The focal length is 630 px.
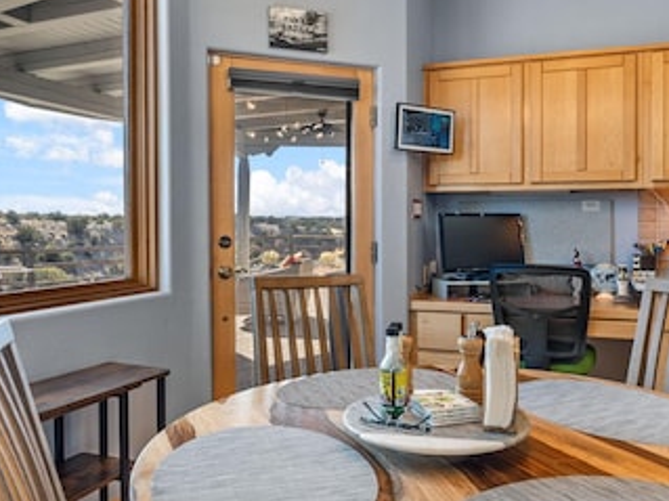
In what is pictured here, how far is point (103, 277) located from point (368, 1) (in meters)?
1.96

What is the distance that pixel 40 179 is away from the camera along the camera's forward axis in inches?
98.1

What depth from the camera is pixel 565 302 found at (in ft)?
9.48

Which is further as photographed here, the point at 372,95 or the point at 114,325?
the point at 372,95

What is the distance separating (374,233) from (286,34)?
1.15 meters

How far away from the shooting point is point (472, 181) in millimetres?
3690

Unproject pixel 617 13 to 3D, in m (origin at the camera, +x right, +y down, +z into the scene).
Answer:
(1.71, -1.43, 3.63)

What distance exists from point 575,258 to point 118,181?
260cm

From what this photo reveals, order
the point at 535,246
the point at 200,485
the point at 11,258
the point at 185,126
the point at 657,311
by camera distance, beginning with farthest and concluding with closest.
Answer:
the point at 535,246 → the point at 185,126 → the point at 11,258 → the point at 657,311 → the point at 200,485

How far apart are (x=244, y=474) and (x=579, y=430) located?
2.24ft

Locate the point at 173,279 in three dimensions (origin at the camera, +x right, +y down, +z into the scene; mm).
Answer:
(-732, 128, 2946)

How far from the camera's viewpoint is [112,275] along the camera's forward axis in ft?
9.28

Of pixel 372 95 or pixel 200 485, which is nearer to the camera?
pixel 200 485

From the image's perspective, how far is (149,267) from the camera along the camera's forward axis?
2919 mm

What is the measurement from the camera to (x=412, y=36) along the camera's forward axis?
11.6 feet

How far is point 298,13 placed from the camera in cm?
320

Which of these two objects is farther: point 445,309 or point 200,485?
point 445,309

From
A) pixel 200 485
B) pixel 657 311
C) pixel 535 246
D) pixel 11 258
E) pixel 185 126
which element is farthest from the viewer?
pixel 535 246

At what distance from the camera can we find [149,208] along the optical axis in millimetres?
2893

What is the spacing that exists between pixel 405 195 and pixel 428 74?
2.69ft

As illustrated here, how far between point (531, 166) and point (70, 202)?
2.42 m

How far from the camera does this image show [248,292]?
10.7 ft

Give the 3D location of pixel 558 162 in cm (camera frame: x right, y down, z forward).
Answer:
(128, -50, 349)
